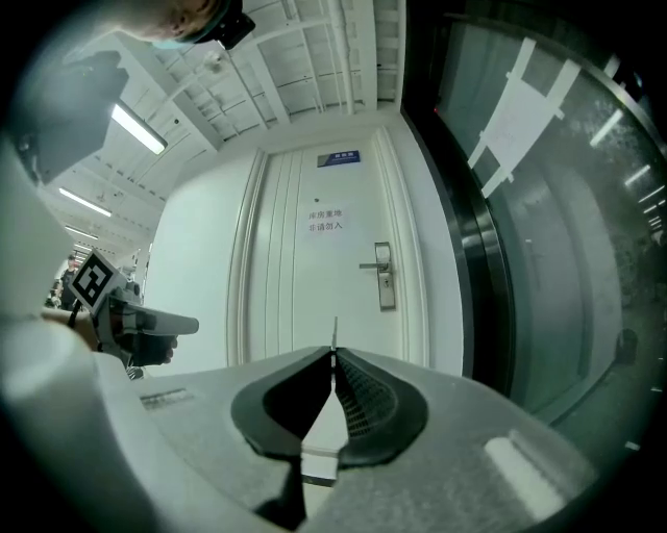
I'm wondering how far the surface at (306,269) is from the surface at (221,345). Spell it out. Six hundred ninety-one millimetres
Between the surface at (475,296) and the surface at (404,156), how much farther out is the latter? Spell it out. Three hundred seven millimetres
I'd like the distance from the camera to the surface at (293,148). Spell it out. One thousand thirty-nine millimetres
